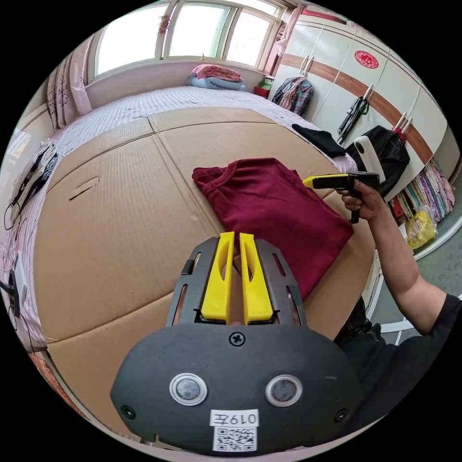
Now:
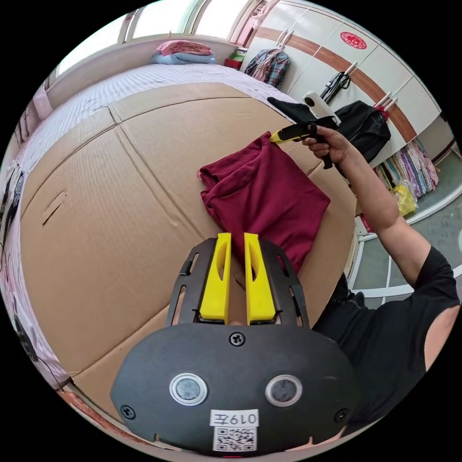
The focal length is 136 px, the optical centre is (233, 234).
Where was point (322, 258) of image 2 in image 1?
[340, 276]
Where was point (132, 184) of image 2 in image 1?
[162, 181]
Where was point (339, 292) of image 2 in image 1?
[356, 318]
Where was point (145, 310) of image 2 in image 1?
[144, 292]
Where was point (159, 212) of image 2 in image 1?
[182, 207]
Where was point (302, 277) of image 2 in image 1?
[318, 292]
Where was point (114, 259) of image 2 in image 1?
[130, 239]
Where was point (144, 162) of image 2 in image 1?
[175, 166]
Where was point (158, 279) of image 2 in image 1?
[166, 264]
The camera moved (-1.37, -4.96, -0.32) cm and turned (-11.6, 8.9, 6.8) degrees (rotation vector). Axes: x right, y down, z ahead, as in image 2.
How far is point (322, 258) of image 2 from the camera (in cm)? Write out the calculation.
Match in image 1: (340, 276)
Lens distortion: too large to triangulate
Estimated depth ≈ 32.1 cm
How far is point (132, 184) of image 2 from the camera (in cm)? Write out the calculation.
Match in image 1: (162, 181)
Lens distortion: too large to triangulate
Estimated depth ≈ 23.0 cm
